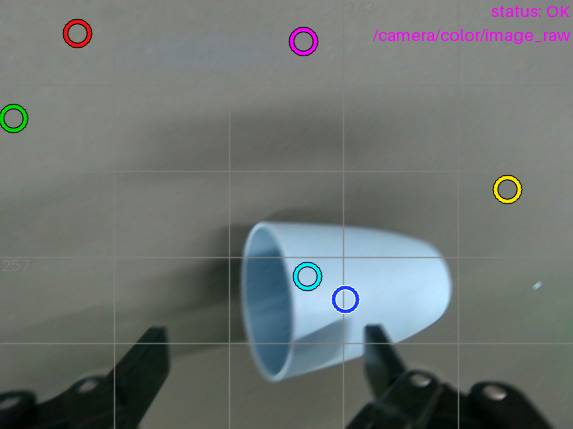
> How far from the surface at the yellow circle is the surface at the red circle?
28.0 cm
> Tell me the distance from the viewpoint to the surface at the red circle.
14.8 cm
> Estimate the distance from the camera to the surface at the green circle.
15.2 cm
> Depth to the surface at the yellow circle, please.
25.4 cm
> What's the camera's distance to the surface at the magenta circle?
17.6 cm
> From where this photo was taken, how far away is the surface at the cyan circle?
14.7 cm
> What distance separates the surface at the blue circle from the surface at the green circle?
16.7 cm
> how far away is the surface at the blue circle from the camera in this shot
15.3 cm
